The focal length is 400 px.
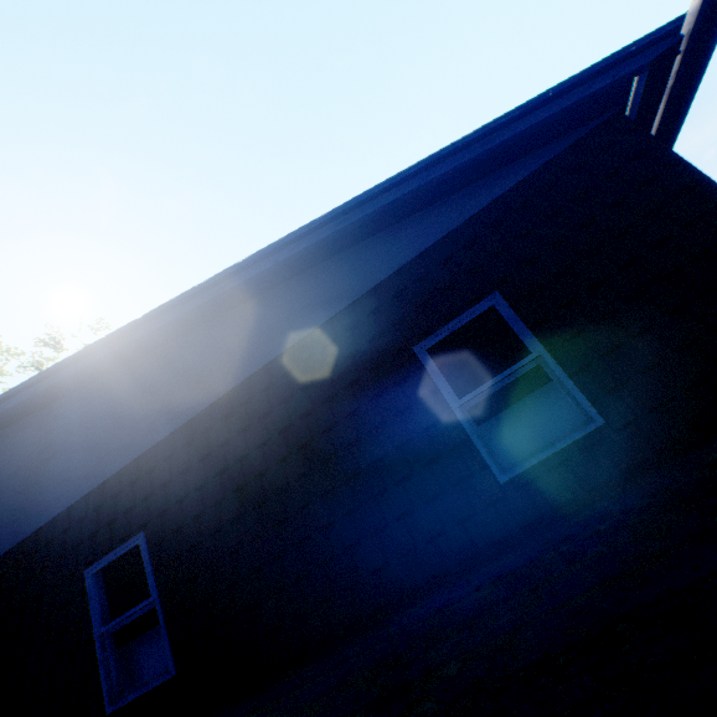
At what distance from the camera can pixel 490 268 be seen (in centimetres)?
414

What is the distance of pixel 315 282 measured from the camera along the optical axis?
4993mm

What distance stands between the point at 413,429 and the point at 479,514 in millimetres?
982

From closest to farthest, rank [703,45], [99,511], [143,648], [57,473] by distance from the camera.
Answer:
[703,45]
[99,511]
[57,473]
[143,648]

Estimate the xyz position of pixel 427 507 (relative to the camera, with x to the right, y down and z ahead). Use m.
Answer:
(0.66, 1.42, 3.70)

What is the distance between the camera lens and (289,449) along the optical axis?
446 cm

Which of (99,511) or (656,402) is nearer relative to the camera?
(656,402)

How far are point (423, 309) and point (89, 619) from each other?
545 centimetres

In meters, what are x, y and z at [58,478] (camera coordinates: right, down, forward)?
(-4.27, 1.71, 5.78)

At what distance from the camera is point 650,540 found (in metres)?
2.18

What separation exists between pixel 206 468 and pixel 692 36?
6580 mm

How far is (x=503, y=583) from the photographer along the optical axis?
2780 mm

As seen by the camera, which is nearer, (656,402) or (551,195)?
(656,402)

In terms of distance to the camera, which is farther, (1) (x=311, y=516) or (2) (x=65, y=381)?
(2) (x=65, y=381)

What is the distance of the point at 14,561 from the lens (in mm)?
5653

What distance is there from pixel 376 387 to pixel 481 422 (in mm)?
9760

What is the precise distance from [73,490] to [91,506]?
0.45 m

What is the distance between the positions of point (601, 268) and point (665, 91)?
2.11m

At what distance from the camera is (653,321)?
3.41m

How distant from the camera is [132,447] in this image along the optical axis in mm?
5404

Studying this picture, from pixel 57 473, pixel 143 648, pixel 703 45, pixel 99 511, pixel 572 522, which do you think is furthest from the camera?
pixel 143 648

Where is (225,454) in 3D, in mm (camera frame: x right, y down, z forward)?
(-1587, 1151, 4779)

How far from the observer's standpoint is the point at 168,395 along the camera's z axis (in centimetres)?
542
